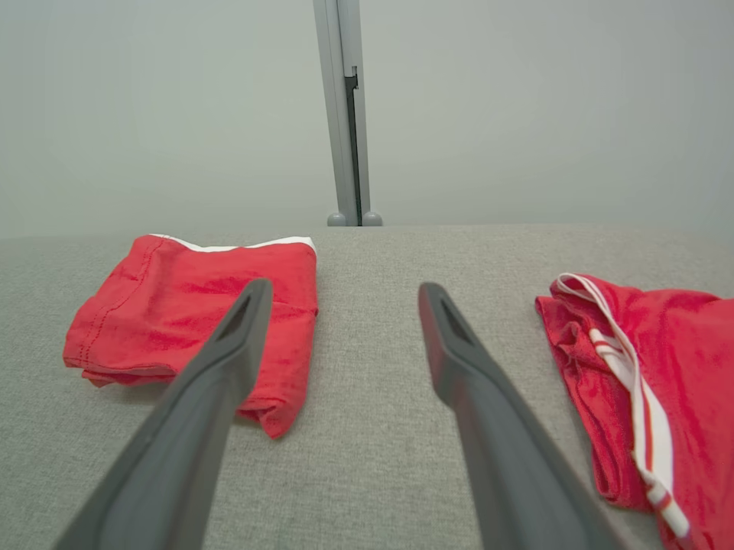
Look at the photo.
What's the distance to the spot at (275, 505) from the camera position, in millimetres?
Roughly 190 mm from the viewpoint.
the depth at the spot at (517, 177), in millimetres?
Maybe 674 mm.
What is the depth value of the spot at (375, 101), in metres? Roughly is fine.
About 0.63 m.
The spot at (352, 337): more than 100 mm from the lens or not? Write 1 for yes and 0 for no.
1
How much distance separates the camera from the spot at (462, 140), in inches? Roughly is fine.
The depth is 26 in.
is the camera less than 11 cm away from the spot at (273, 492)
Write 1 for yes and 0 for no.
0
